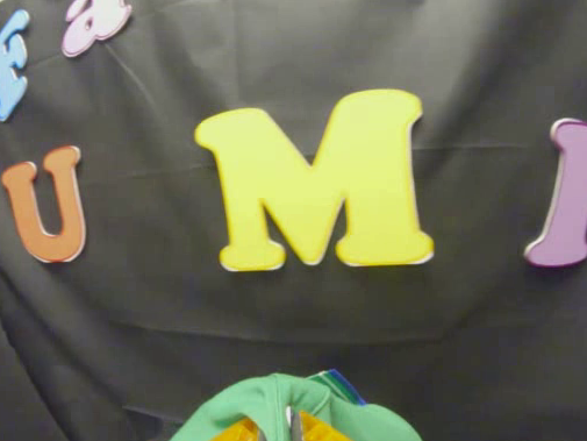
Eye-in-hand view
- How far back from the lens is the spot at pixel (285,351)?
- 26.5 inches
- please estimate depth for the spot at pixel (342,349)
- 25.3 inches
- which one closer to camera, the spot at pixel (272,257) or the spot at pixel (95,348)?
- the spot at pixel (272,257)
